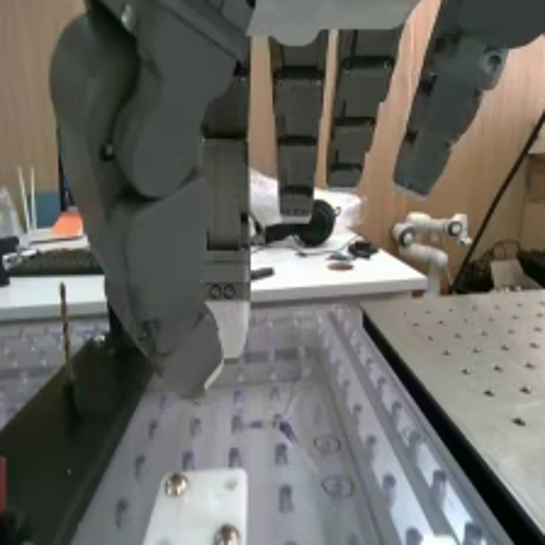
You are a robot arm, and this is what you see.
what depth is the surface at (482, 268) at About 259.2 centimetres
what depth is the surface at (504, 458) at About 16.6 centimetres
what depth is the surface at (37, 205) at About 236.4 centimetres
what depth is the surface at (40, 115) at About 254.6 centimetres
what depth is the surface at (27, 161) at About 258.5 centimetres
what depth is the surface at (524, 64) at About 257.1 centimetres
